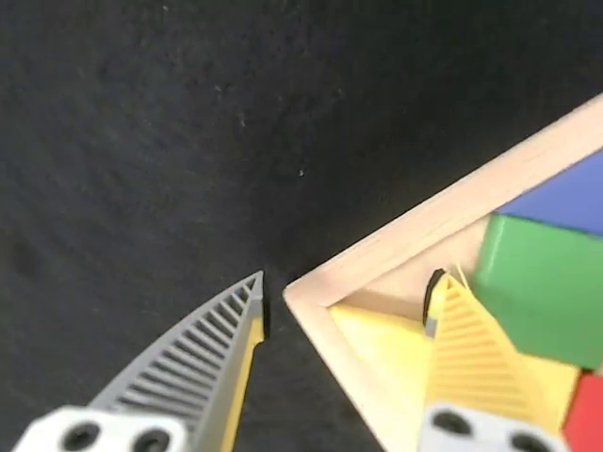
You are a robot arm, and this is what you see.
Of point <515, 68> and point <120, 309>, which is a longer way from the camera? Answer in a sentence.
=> Out of point <515, 68> and point <120, 309>, the one further from the camera is point <120, 309>.
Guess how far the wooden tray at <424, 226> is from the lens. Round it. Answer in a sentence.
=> The range from the camera to the wooden tray at <424, 226> is 13 cm.
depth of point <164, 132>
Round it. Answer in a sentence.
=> Seen from the camera, point <164, 132> lies at a depth of 14 cm.
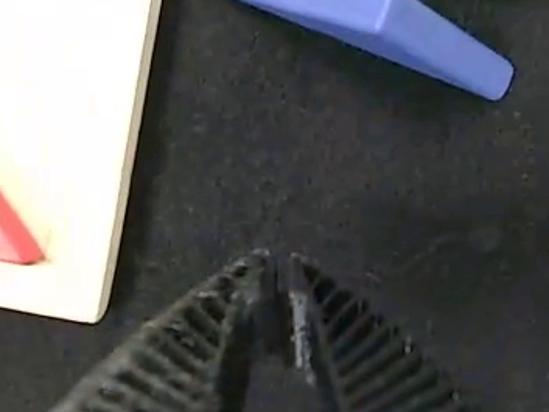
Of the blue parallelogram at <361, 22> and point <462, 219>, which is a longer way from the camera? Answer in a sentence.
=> Out of the blue parallelogram at <361, 22> and point <462, 219>, the one further from the camera is point <462, 219>.
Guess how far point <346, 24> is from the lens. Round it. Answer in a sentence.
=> The range from the camera to point <346, 24> is 13 cm.
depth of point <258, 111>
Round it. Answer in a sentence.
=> Seen from the camera, point <258, 111> lies at a depth of 16 cm.
